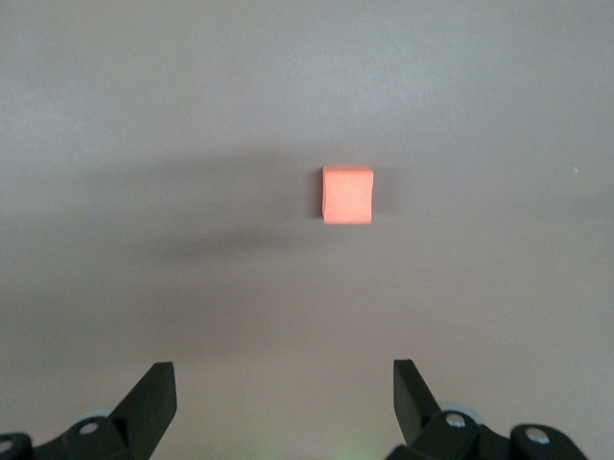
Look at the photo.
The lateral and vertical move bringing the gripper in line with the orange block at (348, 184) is 0.063m to the right and 0.083m up.
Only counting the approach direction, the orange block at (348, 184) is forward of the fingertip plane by 0.311m.
